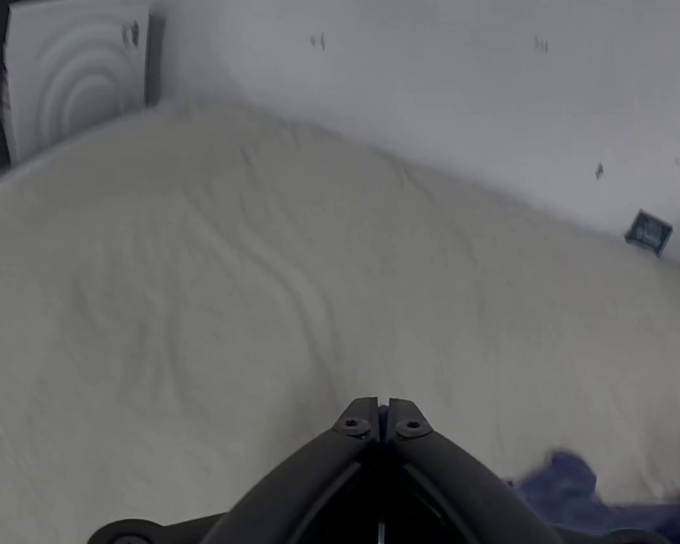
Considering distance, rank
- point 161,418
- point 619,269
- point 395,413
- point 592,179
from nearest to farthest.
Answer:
point 395,413, point 161,418, point 619,269, point 592,179

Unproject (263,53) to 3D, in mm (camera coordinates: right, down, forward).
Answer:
(-266, -696, 1031)

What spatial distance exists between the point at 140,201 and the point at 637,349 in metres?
0.977

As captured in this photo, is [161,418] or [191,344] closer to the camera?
[161,418]

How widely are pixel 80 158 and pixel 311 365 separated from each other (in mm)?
670

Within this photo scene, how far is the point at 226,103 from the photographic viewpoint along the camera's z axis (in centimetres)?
106.6

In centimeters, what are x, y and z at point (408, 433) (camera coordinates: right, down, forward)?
(1.6, 4.1, 8.7)

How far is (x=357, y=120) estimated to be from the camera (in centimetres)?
107.7

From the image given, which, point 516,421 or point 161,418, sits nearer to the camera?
point 161,418

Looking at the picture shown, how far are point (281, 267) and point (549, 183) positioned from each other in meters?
0.916

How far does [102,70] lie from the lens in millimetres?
857

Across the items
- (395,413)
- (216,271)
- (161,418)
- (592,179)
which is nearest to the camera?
(395,413)

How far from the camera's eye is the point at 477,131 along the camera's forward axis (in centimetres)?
98.5

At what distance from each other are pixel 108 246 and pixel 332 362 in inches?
14.79

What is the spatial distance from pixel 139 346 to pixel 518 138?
3.517ft

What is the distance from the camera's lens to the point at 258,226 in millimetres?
608

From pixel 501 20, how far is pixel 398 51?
314mm

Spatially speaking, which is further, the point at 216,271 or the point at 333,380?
the point at 216,271

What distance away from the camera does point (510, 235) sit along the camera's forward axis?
0.792m

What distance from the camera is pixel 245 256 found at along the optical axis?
54.2 centimetres

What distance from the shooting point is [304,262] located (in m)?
0.565

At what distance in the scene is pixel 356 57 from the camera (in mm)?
967

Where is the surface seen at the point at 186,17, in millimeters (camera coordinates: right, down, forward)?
(-575, -872, 1017)
